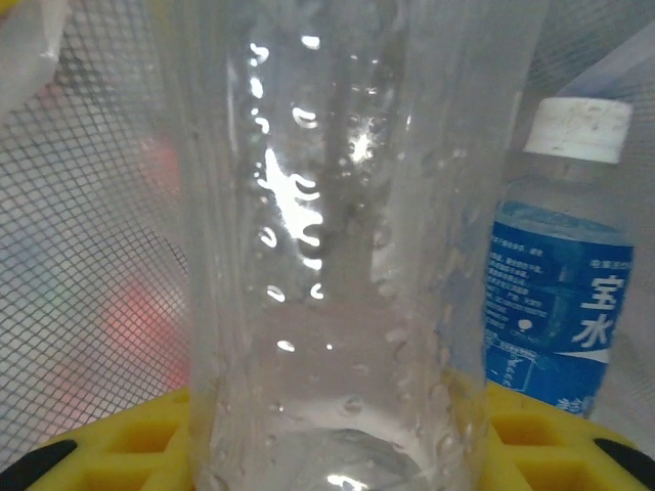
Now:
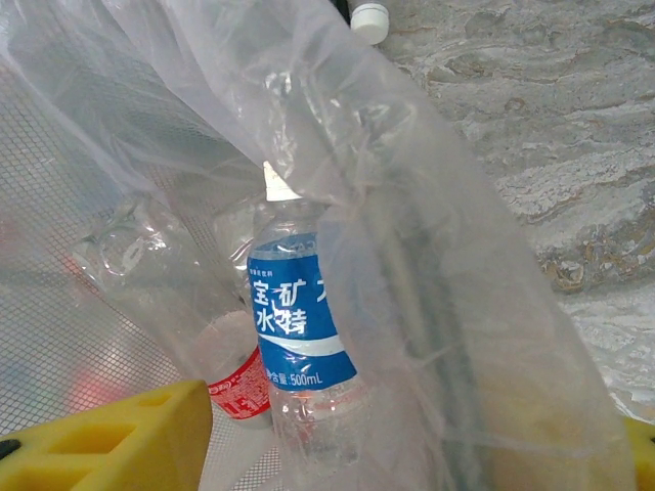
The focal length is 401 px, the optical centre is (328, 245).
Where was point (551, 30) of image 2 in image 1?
out of view
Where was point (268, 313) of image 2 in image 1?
moved
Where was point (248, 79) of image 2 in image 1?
out of view
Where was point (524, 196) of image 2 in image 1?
out of view
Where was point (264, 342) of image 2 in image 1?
moved
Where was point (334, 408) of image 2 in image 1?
out of view
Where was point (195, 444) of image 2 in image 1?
on the gripper
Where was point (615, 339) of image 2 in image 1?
out of view
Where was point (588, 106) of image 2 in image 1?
out of view
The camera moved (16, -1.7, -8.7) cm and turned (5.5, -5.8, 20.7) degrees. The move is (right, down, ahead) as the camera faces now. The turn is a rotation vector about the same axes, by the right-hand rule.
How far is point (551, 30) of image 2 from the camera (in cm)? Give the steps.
Match in image 1: out of view, so can't triangulate
Estimated depth ≈ 31.0 cm
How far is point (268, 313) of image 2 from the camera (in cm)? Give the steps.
Match in image 1: it moved, so can't triangulate
Estimated depth ≈ 12.9 cm
